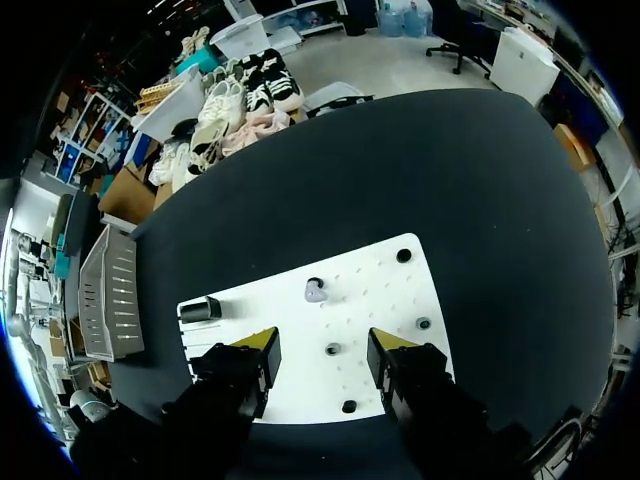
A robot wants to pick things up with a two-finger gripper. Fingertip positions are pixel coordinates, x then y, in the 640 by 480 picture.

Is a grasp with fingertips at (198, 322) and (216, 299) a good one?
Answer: No

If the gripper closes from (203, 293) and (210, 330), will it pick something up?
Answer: Yes

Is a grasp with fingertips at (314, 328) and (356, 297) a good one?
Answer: No

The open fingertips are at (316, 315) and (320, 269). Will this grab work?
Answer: Yes

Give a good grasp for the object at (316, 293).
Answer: [[322, 313], [324, 271]]

